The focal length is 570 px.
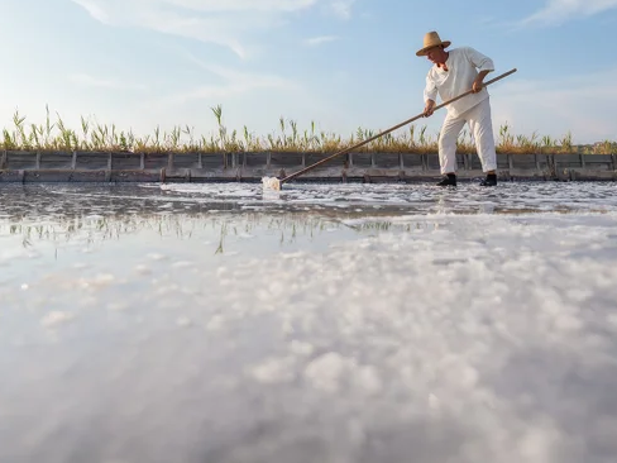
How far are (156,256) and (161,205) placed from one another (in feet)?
7.85

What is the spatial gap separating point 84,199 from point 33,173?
159 inches

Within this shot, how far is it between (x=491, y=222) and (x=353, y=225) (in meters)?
0.80

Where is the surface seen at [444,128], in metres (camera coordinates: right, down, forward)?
(1.73, -1.32, 7.44)

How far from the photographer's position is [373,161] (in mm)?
10285

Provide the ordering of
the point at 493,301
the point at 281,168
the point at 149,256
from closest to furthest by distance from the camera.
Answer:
the point at 493,301 → the point at 149,256 → the point at 281,168

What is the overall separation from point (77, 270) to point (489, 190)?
5735 millimetres

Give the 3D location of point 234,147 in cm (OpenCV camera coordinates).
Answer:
(-137, -156, 1056)

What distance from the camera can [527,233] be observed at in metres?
2.76

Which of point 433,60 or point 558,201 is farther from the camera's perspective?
point 433,60

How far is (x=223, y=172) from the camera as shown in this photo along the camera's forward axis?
941 centimetres

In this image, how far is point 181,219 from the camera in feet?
11.1

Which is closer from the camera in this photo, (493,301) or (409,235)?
(493,301)

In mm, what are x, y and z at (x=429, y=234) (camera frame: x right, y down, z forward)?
(567, 14, 2745)

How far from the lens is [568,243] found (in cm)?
241

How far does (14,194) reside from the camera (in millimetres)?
5766

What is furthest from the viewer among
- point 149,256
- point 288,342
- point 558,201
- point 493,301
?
point 558,201

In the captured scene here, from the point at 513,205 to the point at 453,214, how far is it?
41.3 inches

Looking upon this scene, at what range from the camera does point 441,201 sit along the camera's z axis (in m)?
4.98

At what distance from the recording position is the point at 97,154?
32.5 ft

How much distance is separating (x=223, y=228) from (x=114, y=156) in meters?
7.64

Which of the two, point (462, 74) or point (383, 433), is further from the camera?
point (462, 74)

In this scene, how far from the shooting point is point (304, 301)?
1.46 m
